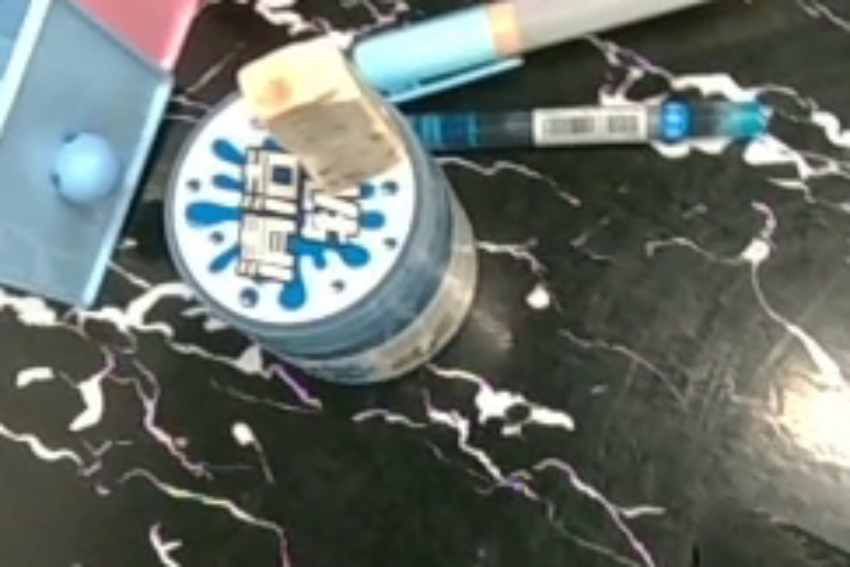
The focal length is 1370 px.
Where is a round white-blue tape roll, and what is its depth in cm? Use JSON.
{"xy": [351, 285], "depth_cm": 31.0}
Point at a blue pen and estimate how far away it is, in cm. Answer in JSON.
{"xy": [669, 120], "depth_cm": 36.0}
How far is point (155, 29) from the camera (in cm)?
39.2
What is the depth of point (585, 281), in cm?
36.7
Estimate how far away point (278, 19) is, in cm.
40.5
